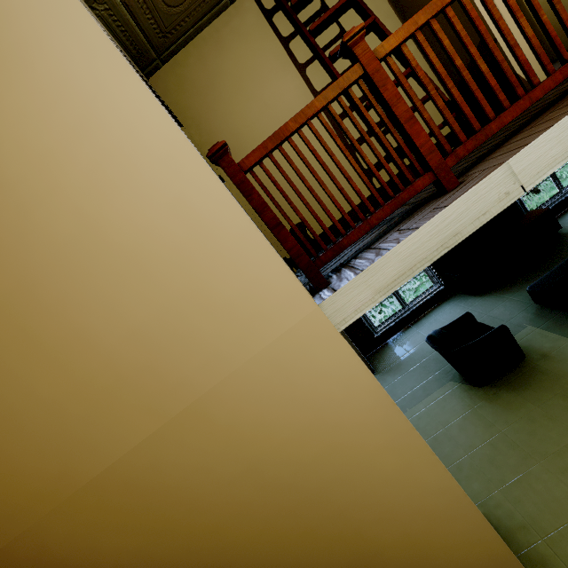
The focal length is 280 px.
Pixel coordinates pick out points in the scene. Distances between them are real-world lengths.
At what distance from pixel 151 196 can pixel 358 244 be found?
1.53 m

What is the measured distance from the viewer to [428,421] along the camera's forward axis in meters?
4.21

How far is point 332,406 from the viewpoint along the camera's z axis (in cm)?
165

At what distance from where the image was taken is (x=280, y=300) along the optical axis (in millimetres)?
1561

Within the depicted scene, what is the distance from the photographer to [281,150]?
1720 mm

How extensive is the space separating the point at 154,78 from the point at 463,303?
6583 millimetres

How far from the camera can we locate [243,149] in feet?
11.1

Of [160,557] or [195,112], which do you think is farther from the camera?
[195,112]

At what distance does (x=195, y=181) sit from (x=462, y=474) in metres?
4.16

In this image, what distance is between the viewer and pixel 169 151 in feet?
4.74

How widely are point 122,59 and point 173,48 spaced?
2365 mm

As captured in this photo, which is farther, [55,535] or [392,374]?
[392,374]

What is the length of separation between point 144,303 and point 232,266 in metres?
0.53

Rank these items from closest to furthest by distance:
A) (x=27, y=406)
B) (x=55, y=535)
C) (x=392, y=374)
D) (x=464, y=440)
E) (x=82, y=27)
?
(x=82, y=27) < (x=27, y=406) < (x=55, y=535) < (x=464, y=440) < (x=392, y=374)

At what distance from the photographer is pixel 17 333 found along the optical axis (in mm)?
1566

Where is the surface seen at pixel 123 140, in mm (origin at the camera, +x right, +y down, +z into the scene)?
(-808, -723, 1433)

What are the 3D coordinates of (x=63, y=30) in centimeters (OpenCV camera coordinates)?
(-106, -121, 136)

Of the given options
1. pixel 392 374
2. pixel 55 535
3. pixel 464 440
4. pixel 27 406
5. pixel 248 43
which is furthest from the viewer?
pixel 392 374

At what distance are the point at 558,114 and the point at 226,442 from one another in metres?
2.63

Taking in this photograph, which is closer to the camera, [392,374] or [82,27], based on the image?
[82,27]

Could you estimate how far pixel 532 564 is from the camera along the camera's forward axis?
2.39 meters

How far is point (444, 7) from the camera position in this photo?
162 centimetres

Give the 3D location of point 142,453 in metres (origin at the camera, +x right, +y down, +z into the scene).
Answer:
(-0.84, 1.01, 1.68)
